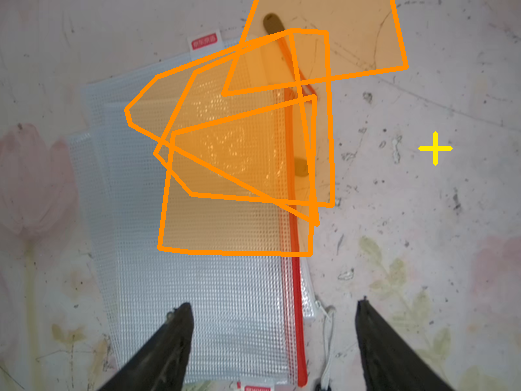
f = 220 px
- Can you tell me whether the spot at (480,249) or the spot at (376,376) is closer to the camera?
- The spot at (376,376)
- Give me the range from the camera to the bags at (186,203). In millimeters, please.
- Approx. 201mm
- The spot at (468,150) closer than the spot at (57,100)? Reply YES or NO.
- YES
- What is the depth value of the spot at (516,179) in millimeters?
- Approx. 161mm
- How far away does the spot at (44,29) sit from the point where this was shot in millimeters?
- Approx. 220mm
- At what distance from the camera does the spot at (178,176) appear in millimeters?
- Approx. 201mm
